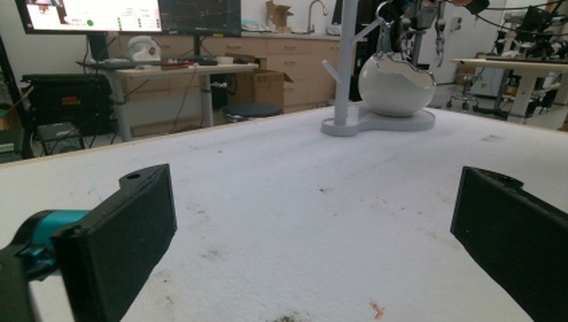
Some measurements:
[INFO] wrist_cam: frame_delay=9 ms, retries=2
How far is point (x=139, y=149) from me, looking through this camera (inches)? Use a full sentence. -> Relative to the camera, point (x=139, y=149) sits at a depth of 14.7 inches.
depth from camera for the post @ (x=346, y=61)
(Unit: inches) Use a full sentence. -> From the viewpoint of this photo, the post @ (x=346, y=61) is 16.9 inches away.
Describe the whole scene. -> A gripper with two jaws is held open over a pale, marked tabletop, with a rounded white bowl with a jagged rim hanging by a grey stand towards the far side. Behind it is a room with monitors on a desk, a stool, cardboard boxes, and a long counter with drawers and a tap. Another table and some equipment are off to the right.
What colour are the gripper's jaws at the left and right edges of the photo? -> The gripper's jaws are black.
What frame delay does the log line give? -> 9 ms
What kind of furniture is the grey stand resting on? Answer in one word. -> Table
